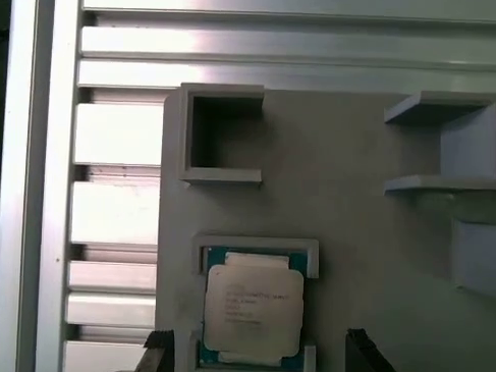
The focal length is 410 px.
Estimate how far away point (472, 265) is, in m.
0.180
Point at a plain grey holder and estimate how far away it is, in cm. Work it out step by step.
Pixel: (466, 118)
Edges: (443, 92), (443, 189)
Size in the image = 189 - 92 = 97 px
Actual size ≈ 3.8 cm
Distance from the camera = focal length · actual size / size in the image = 410 · 3.8 / 97 = 16.1 cm
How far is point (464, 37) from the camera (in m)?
0.204
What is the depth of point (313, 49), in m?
0.205
